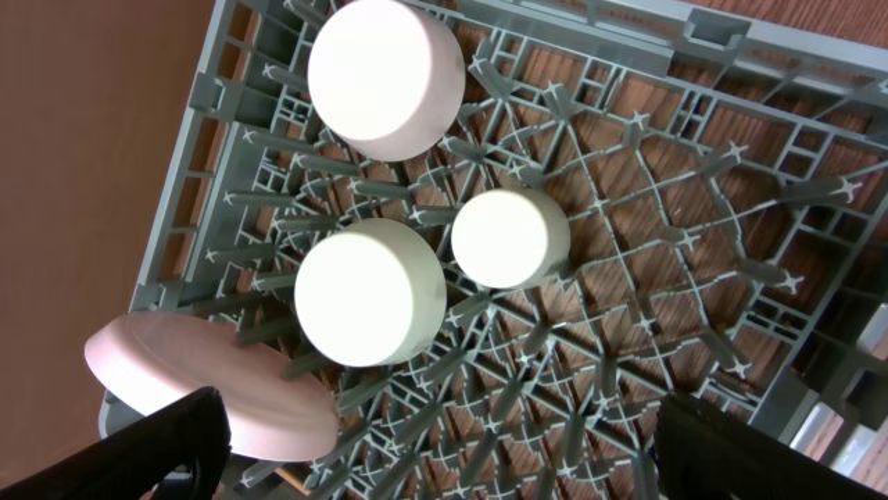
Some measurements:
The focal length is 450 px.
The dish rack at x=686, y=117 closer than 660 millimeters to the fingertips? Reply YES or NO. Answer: YES
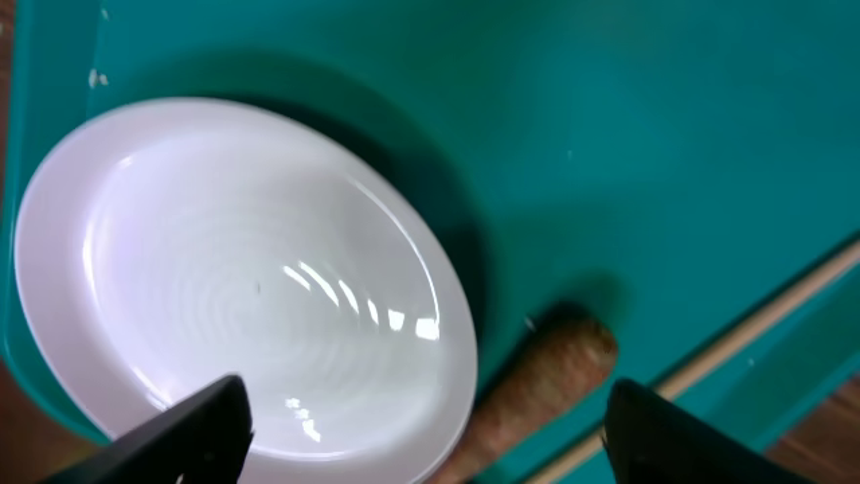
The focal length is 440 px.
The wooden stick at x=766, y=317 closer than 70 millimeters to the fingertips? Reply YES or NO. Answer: NO
